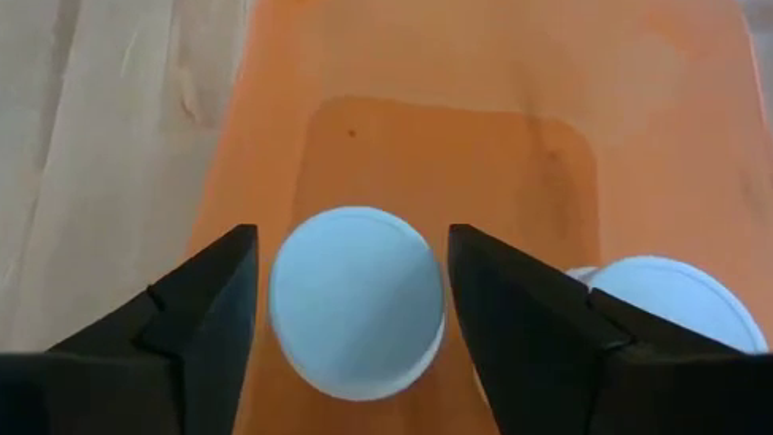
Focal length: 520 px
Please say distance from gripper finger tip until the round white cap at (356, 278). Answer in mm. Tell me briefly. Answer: From the end effector fingertips to the round white cap at (356, 278) it is 6 mm.
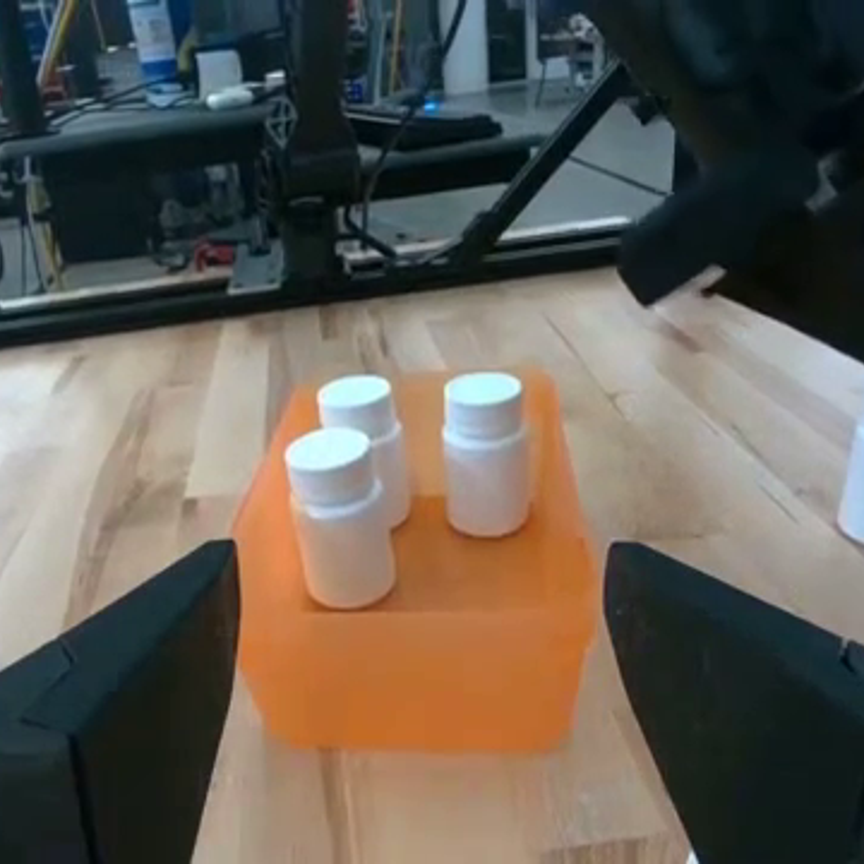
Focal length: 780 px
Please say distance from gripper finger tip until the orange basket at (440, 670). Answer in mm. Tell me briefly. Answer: From the end effector fingertips to the orange basket at (440, 670) it is 153 mm.
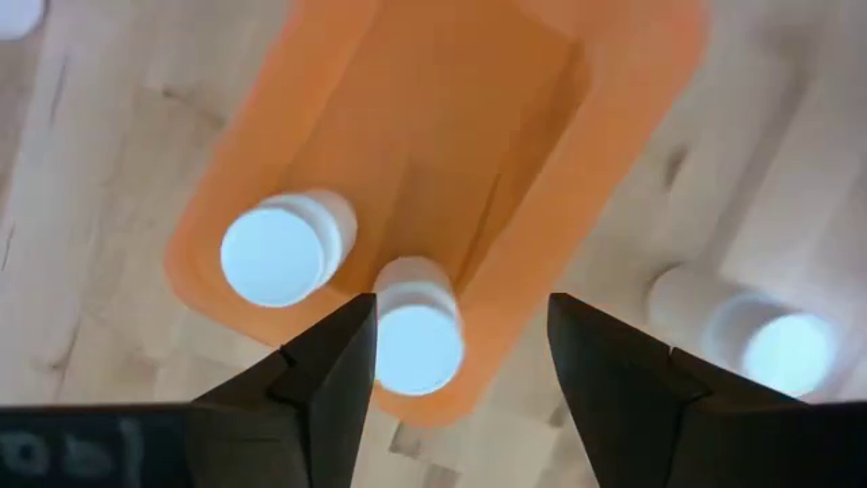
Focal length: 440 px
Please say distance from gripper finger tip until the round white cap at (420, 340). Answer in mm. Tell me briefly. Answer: From the end effector fingertips to the round white cap at (420, 340) it is 71 mm.
